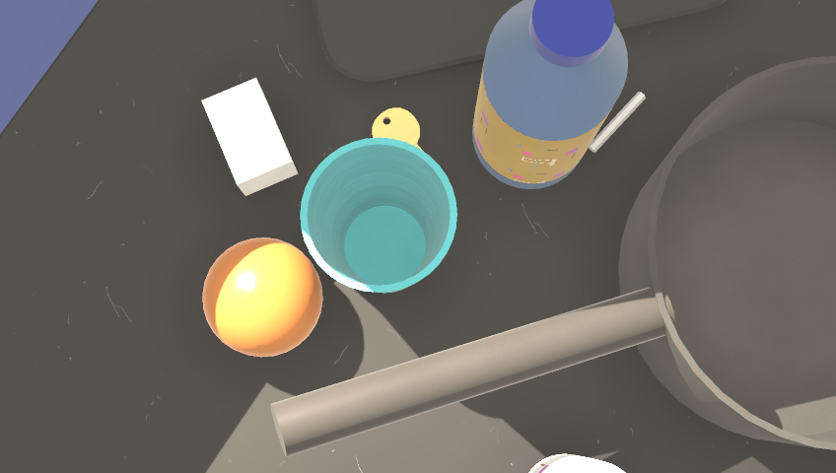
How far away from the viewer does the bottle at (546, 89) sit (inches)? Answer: Approx. 18.8in
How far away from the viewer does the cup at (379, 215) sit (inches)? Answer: Approx. 24.2in
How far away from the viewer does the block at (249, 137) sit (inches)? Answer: Approx. 23.4in
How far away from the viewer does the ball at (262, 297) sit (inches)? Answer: Approx. 21.9in
